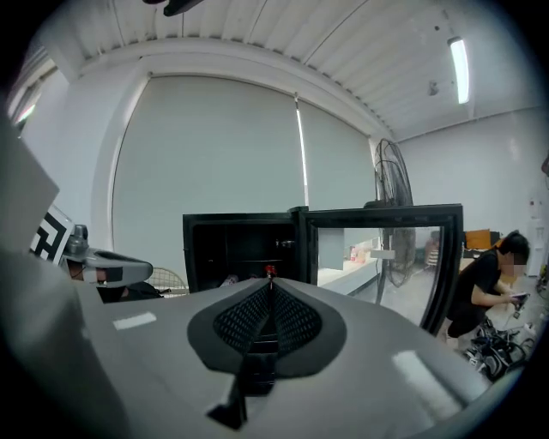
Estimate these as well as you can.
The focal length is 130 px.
Find the distance between pixel (300,165) and the camera. Use millimetres.
That's 1305mm.
Is the separation between pixel (168,245) and the camera under 2000mm?
yes
closer one? pixel (166,159) / pixel (378,252)
That's pixel (378,252).
Less than 600mm between the lens and pixel (268,113)?
no
Does the camera see pixel (167,262) at a greater distance than pixel (214,109)?
no
Could you work out the distance between pixel (268,113) and pixel (378,252)? Use millimetres.
The distance is about 1547mm.
